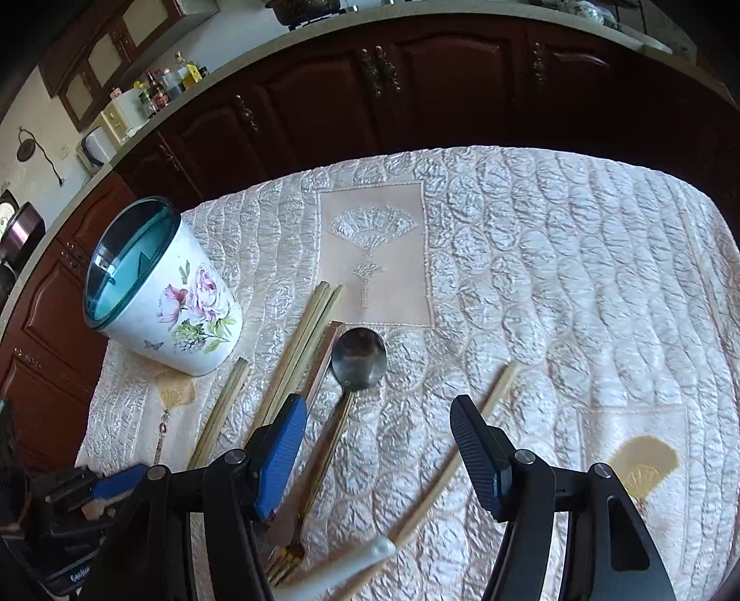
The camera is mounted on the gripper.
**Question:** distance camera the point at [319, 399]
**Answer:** 188 mm

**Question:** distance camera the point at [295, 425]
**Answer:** 100 mm

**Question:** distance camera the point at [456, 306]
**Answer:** 198 mm

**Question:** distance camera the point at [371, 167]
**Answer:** 239 mm

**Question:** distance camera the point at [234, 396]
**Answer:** 207 mm

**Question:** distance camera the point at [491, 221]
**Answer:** 209 mm

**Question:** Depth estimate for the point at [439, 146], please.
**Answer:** 700 mm

